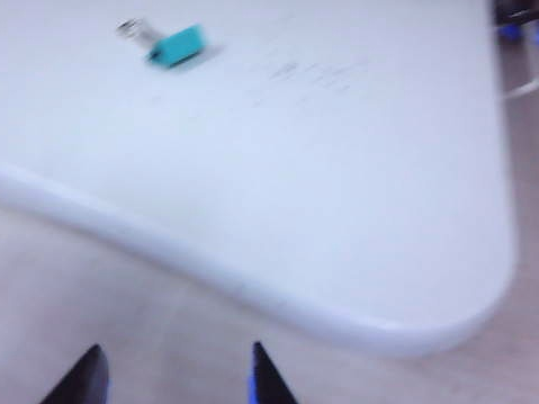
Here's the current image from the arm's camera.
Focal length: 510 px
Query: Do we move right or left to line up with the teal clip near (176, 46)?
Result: Confirmed: left.
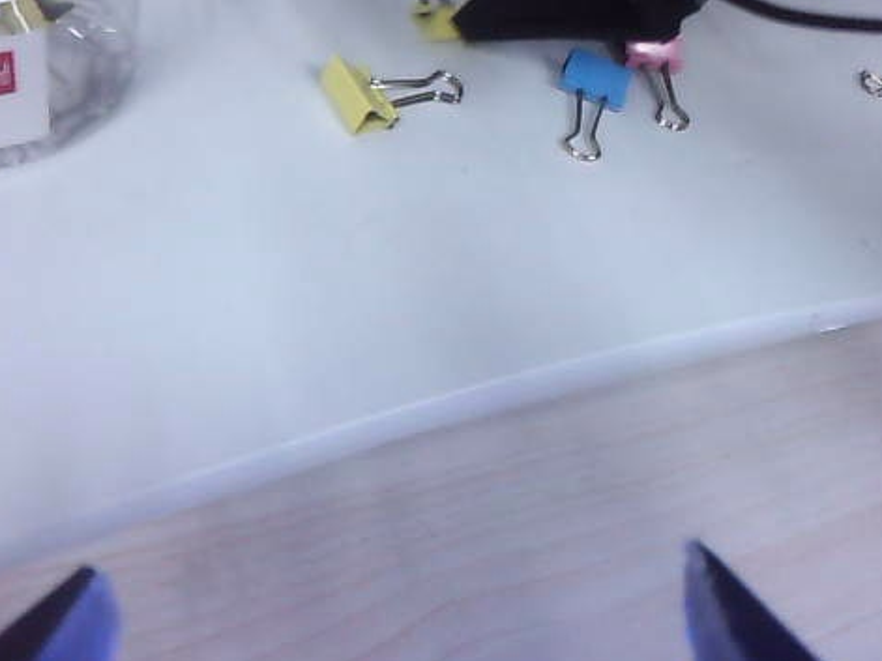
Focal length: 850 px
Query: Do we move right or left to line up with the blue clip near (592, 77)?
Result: Confirmed: right.
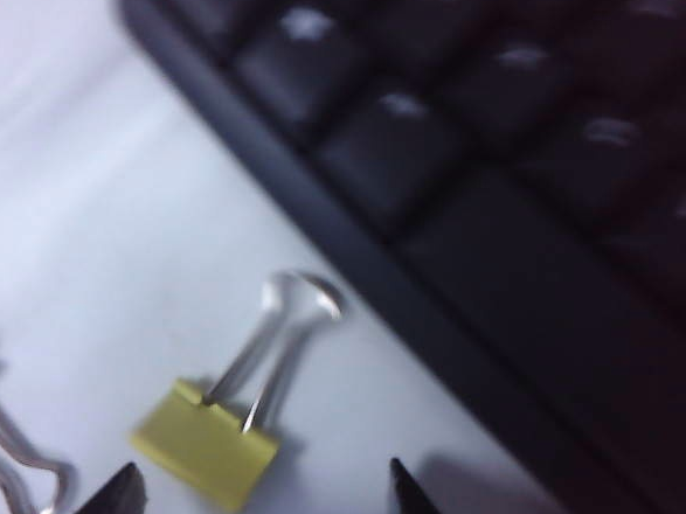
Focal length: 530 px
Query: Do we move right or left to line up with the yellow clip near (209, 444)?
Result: Confirmed: left.
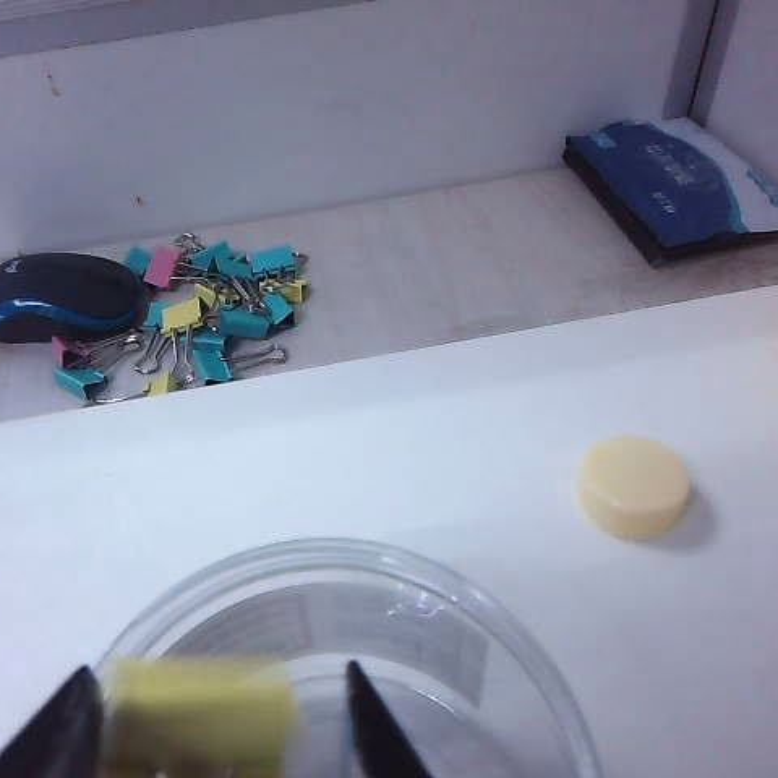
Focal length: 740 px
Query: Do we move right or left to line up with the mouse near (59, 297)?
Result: Confirmed: left.
